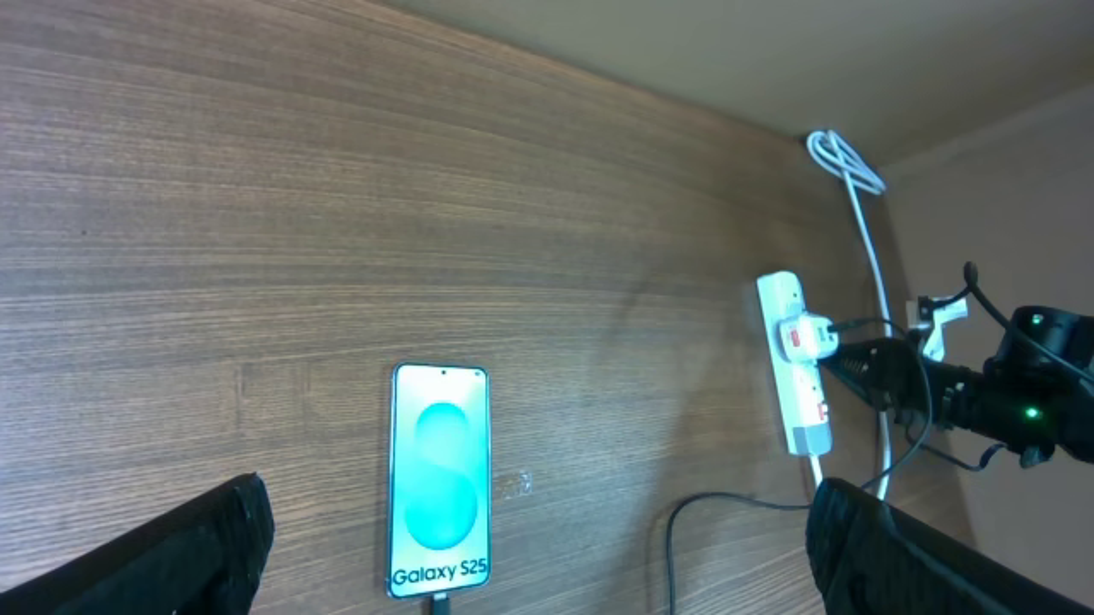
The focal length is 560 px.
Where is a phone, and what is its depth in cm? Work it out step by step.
Location: (438, 480)
Endpoints: (390, 480), (489, 480)
Apparent size = 489 - 390 = 99 px
Actual size ≈ 6.8 cm
Distance = focal length × actual size / apparent size = 560 × 6.8 / 99 = 38.5 cm
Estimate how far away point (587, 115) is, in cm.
54.2
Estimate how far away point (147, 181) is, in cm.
31.6
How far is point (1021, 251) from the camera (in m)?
0.768
